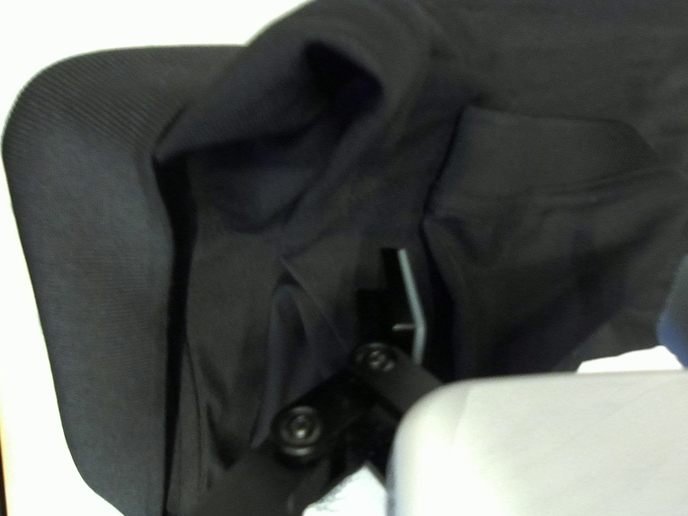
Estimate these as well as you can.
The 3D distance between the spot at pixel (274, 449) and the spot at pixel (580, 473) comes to 5.0cm.
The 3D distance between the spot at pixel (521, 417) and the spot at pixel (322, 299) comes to 12.1cm.
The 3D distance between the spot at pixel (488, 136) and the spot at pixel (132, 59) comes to 13.4cm.
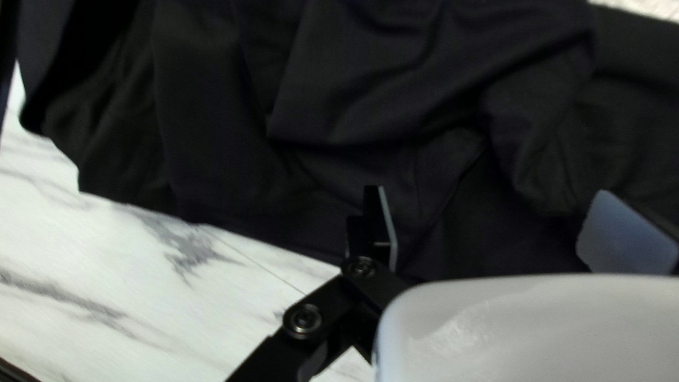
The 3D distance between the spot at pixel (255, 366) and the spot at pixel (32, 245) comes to 31.4cm.
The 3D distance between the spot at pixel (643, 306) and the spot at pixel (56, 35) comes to 25.4cm.
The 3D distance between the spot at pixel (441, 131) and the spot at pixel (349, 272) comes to 11.8cm.
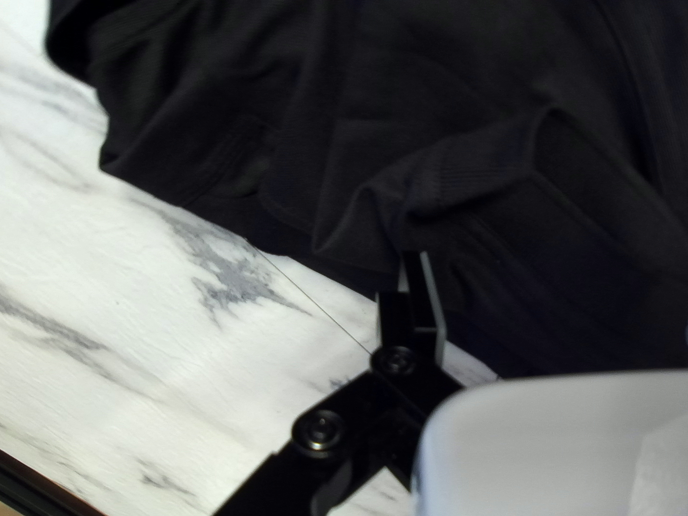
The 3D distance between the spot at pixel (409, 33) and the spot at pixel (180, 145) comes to 8.9cm.
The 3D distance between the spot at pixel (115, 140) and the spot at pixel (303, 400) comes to 17.6cm.
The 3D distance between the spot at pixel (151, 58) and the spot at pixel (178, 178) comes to 4.3cm.
